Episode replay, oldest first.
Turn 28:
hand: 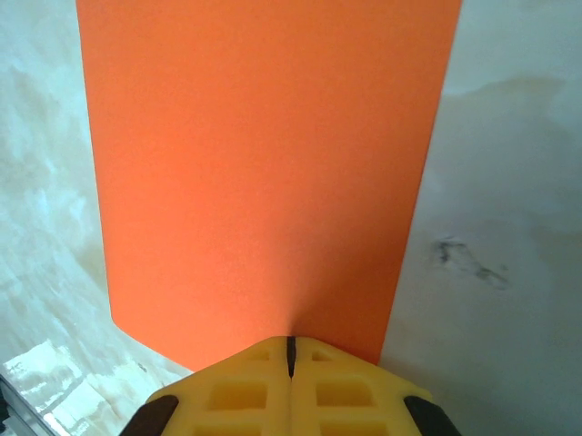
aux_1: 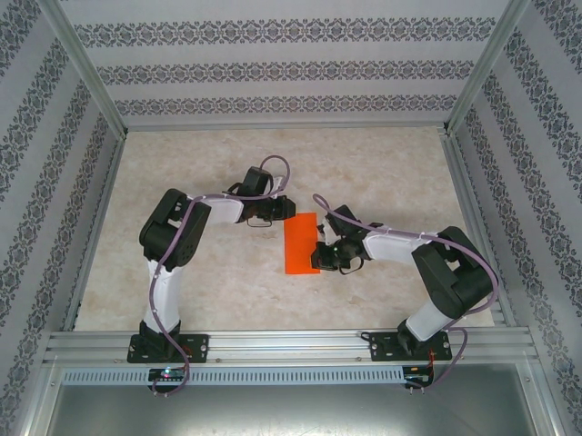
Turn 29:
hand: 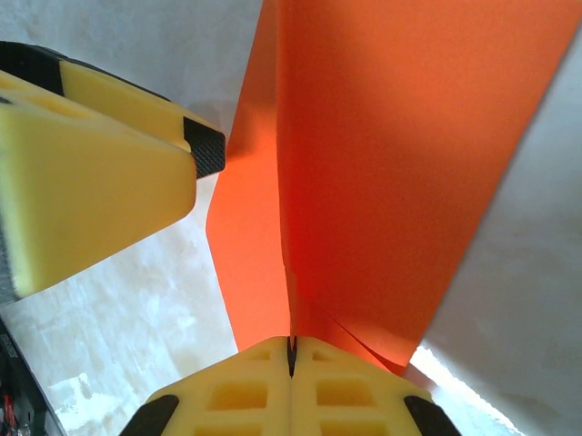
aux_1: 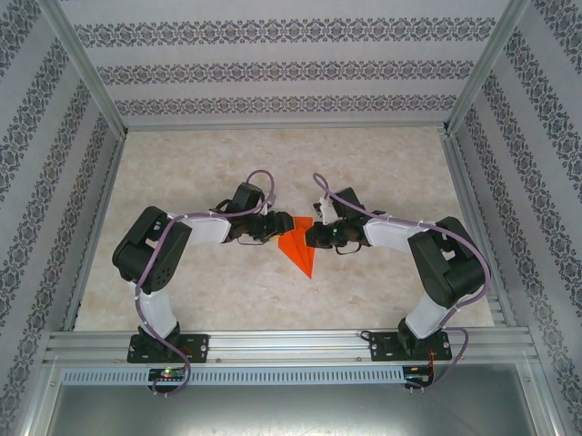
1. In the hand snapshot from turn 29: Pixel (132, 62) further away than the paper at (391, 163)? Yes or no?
yes
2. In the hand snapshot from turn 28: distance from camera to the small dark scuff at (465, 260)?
6.4 centimetres
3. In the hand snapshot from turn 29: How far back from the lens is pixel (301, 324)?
12.7 centimetres
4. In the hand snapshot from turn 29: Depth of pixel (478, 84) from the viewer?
8.6 centimetres
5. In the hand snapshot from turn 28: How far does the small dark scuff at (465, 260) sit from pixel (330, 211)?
2.7 centimetres
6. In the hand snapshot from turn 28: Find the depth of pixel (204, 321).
11.1 centimetres
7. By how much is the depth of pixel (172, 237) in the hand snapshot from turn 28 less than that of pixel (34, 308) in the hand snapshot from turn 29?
21.8 centimetres
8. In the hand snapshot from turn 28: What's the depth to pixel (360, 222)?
7.3 centimetres
